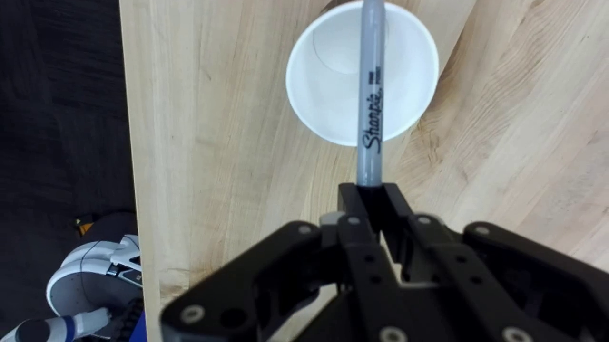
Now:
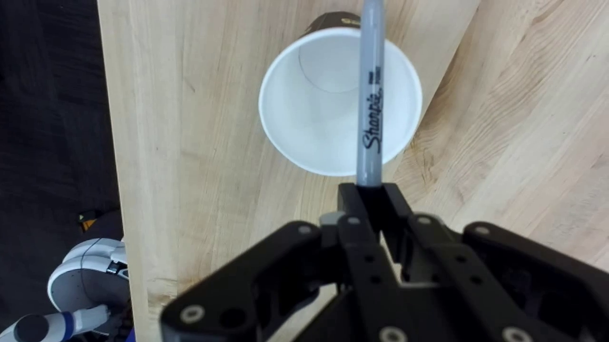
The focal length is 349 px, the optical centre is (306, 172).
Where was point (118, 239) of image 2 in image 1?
[116, 241]
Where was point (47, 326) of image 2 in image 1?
[49, 330]
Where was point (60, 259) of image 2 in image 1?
[57, 264]
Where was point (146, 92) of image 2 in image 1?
[164, 82]
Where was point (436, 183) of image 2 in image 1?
[441, 164]
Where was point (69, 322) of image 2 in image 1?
[70, 325]
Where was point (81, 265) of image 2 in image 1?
[80, 268]
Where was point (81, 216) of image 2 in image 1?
[77, 220]
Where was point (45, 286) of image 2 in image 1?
[43, 291]
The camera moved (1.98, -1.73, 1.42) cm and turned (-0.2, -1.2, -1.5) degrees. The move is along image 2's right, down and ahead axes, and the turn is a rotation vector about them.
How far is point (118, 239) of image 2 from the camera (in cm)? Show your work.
In image 1: (116, 241)
Lens distortion: small
Without the rotation = (116, 241) rotated by (0.2, 1.2, 1.5) degrees = (124, 234)
Parallax in x = 124 - 118 = 6 px, too small to triangulate
Depth ~ 152.1 cm
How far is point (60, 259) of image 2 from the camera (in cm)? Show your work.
In image 1: (57, 264)
Lens distortion: small
Without the rotation = (57, 264) rotated by (0.2, 1.2, 1.5) degrees = (66, 255)
Parallax in x = 66 - 60 = 6 px, too small to triangulate
Depth ~ 200.8 cm
